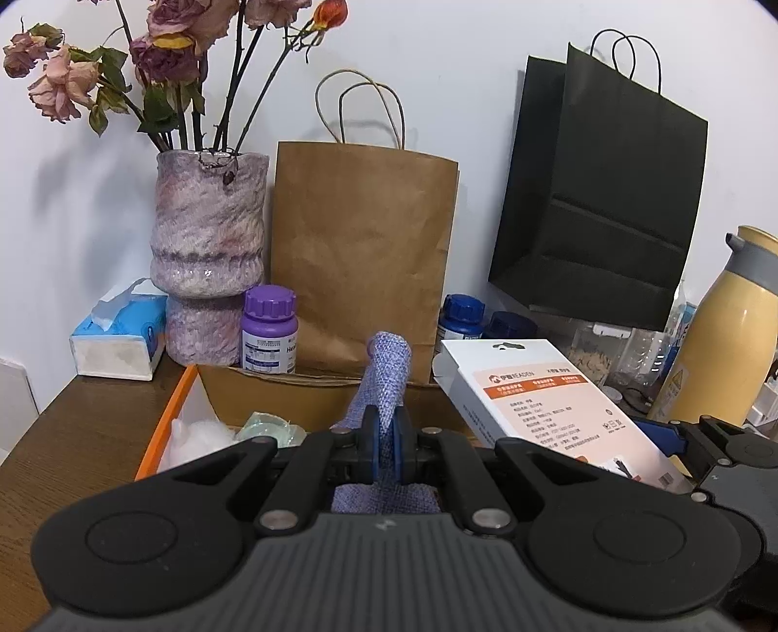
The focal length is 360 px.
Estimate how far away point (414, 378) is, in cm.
43.3
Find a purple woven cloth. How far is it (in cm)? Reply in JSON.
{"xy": [382, 387], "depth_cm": 15.3}
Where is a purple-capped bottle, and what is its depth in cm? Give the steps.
Pixel: (268, 349)
Opposite edges: (241, 329), (297, 329)
Span in the image = 297 - 241 = 56 px
Real span: about 5.7 cm
Distance from the camera = focal length * real span / span in the image = 360 * 5.7 / 56 = 36.6 cm
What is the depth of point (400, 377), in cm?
15.9
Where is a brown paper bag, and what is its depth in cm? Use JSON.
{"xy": [363, 218], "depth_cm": 36.7}
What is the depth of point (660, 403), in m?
0.36
